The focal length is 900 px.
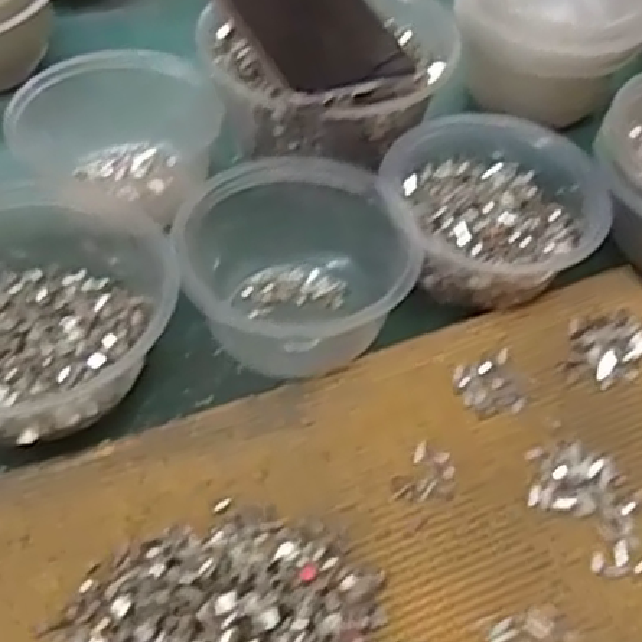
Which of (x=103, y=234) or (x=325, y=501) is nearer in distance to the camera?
(x=325, y=501)

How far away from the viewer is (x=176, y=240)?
1.341 feet

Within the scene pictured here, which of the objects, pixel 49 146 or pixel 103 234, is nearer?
pixel 103 234

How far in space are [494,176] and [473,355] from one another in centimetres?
11.0

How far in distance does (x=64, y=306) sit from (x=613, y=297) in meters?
0.279

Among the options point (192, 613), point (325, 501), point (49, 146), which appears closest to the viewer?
point (192, 613)

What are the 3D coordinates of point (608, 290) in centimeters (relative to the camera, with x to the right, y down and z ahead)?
(15.0, -1.6, 47.6)

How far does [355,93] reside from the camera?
444 millimetres

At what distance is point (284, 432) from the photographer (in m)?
0.417

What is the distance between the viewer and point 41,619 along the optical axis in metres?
0.348

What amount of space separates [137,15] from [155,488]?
14.75 inches

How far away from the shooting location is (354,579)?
1.196 feet

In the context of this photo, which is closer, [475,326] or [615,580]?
[615,580]

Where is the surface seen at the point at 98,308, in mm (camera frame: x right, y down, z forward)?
(-108, -6, 435)

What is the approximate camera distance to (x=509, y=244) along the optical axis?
1.466 feet

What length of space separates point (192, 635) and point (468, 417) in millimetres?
157

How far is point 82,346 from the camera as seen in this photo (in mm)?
420

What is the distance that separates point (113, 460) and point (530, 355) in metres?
0.203

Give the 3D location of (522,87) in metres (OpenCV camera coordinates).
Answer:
(0.128, -0.148, 0.566)

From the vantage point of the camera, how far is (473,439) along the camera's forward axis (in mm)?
411

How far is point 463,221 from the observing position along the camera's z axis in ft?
1.513

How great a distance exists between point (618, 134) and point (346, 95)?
0.141 m

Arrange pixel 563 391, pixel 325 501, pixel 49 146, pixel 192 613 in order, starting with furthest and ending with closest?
pixel 49 146
pixel 563 391
pixel 325 501
pixel 192 613
